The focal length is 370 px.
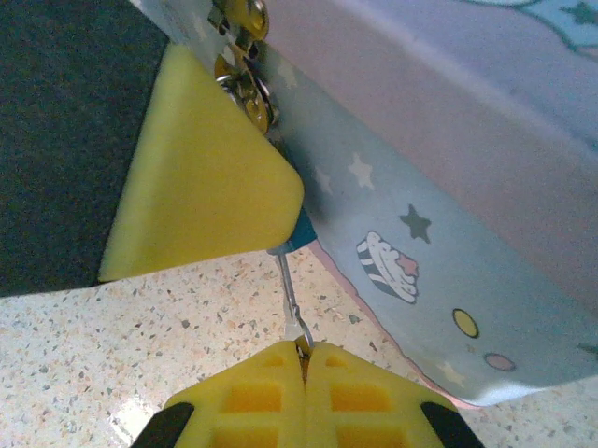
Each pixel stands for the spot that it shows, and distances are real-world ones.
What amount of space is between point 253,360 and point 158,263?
0.037 metres

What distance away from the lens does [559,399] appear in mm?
116

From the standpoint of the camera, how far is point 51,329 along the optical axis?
0.555ft

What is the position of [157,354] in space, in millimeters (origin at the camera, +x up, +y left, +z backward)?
(-53, 60, -153)

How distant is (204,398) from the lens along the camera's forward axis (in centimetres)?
6.6

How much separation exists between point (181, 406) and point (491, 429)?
105 mm

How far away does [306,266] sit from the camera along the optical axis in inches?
5.96

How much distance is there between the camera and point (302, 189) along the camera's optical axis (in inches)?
3.11

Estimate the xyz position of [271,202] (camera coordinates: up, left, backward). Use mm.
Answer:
(5, 6, -71)

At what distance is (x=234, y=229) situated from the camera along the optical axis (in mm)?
65

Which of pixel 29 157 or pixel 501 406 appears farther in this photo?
pixel 501 406

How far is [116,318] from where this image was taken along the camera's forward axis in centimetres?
16.4

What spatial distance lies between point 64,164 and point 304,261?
0.113m

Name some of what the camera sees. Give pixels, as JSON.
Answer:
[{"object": "key", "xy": [291, 292]}]

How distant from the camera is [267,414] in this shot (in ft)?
0.199

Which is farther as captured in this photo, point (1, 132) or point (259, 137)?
point (259, 137)

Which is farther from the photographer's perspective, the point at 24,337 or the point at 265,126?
the point at 24,337

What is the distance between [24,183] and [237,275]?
0.383ft
